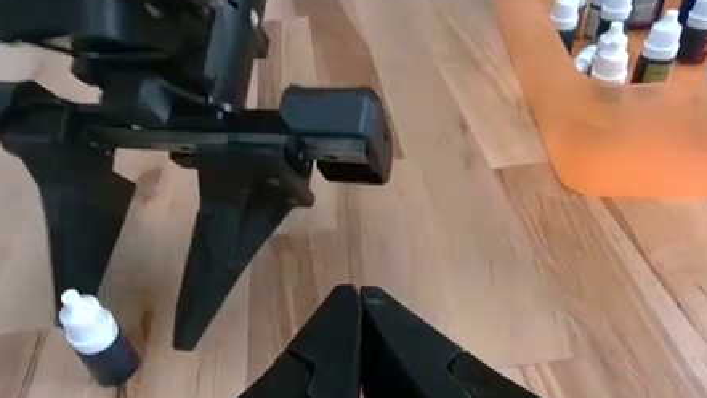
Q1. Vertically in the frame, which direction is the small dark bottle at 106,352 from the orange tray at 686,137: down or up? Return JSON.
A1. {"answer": "down"}

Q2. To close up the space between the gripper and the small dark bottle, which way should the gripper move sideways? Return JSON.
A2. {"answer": "left"}

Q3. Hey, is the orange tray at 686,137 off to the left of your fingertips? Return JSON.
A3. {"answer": false}

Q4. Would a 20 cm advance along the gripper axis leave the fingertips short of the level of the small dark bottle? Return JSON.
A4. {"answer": false}

